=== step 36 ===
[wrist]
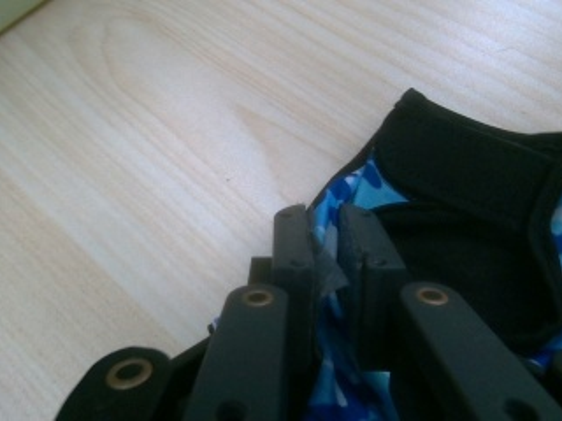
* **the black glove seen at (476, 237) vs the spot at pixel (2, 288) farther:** the spot at pixel (2, 288)
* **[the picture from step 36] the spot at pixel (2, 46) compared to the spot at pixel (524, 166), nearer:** the spot at pixel (524, 166)
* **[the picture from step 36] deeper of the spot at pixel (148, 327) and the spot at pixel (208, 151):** the spot at pixel (208, 151)
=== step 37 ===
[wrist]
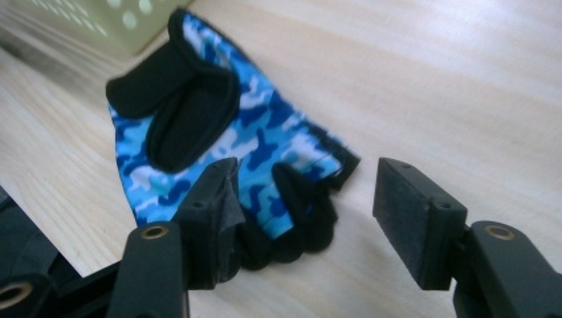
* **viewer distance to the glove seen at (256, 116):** 13.3 cm
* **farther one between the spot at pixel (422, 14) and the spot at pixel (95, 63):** the spot at pixel (95, 63)
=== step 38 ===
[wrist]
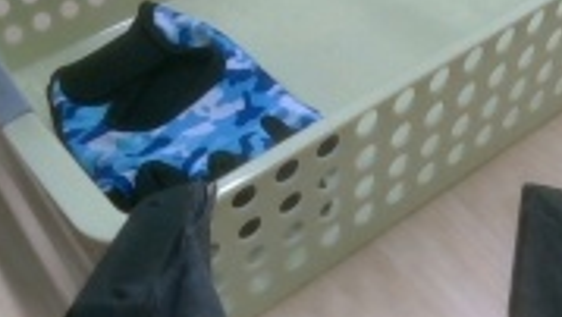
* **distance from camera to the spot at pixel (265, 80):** 28.2 cm
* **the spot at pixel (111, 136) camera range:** 26.5 cm
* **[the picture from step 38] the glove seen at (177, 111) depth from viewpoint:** 27.1 cm
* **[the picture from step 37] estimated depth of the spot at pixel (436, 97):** 14.6 cm
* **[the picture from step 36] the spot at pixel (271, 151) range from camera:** 12.8 cm
